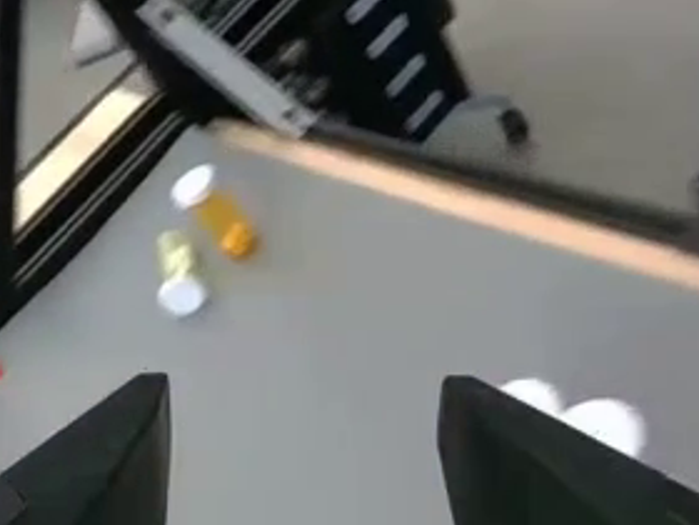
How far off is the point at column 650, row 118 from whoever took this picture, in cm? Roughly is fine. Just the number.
159

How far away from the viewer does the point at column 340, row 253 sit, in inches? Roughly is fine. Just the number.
19

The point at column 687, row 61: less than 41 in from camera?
Nope

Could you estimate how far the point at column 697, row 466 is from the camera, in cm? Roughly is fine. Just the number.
32

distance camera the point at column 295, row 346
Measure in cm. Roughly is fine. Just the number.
44

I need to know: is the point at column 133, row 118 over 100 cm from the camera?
Nope

